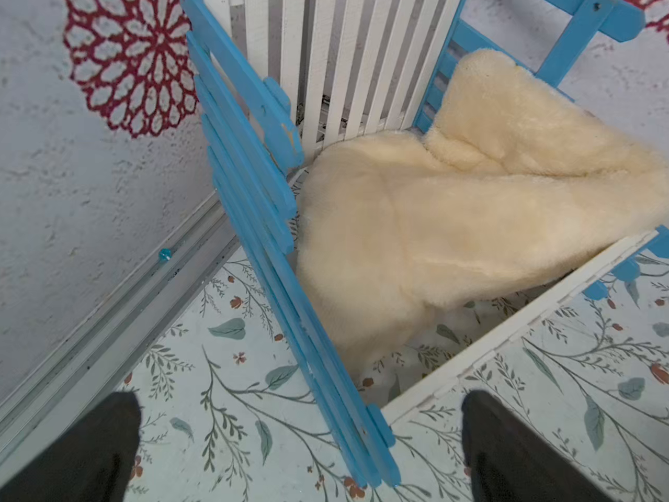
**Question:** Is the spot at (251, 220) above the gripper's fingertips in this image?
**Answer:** Yes.

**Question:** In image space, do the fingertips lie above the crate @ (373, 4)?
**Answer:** No.

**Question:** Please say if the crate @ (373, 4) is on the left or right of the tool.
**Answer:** Right.

